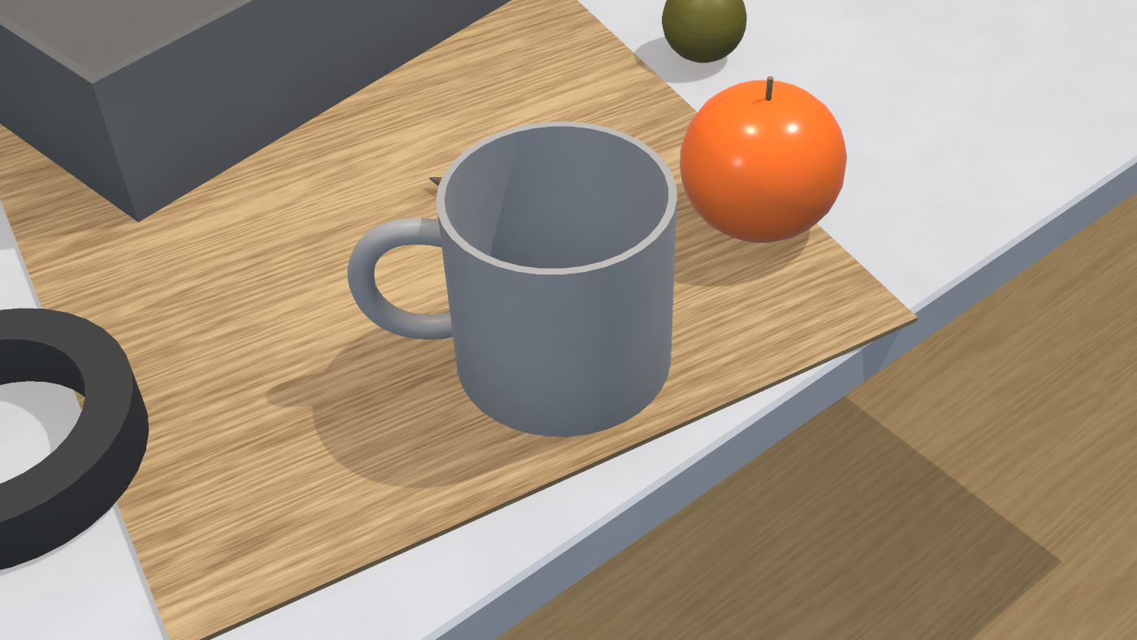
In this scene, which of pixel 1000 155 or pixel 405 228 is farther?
pixel 1000 155

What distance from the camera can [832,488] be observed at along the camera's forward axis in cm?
144.7

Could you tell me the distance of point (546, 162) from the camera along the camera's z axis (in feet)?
1.695

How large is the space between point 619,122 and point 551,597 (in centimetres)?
25.6

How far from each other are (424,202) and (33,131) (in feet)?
0.635

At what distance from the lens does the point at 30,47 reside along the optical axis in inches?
22.62

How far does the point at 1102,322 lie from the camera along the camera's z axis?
161.6 cm

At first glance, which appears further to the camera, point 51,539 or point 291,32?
point 291,32

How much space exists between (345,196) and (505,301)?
0.179m

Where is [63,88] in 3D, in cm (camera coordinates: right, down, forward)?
(-21.8, -10.0, 57.5)

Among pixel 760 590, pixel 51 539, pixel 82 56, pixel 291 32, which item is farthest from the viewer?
pixel 760 590

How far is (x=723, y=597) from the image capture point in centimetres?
135.2

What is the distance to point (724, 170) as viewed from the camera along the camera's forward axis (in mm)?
540

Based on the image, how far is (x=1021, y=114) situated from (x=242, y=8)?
1.216 feet

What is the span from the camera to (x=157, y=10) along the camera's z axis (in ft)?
2.381

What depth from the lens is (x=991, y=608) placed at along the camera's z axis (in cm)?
133.4

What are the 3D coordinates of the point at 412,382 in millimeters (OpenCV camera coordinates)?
(-62, 25, 527)
